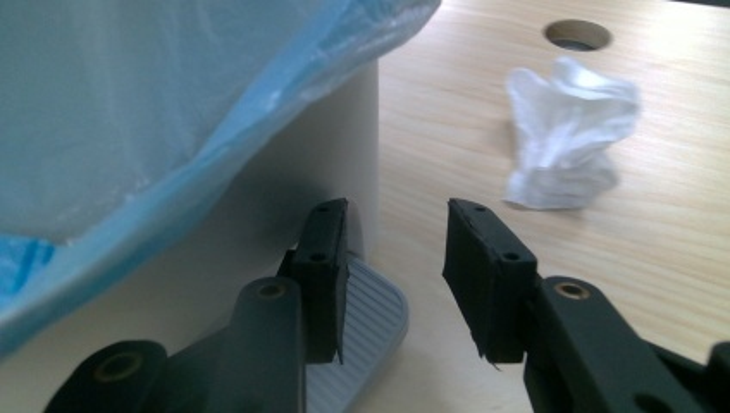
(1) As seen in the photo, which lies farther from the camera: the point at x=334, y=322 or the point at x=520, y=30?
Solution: the point at x=520, y=30
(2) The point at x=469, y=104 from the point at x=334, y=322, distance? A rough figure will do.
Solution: approximately 21 cm
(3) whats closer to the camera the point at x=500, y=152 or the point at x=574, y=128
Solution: the point at x=574, y=128
